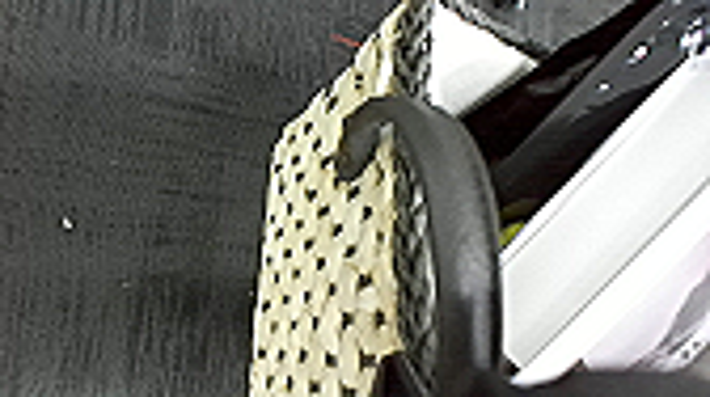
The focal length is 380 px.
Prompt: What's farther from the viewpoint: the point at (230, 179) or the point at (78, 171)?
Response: the point at (230, 179)

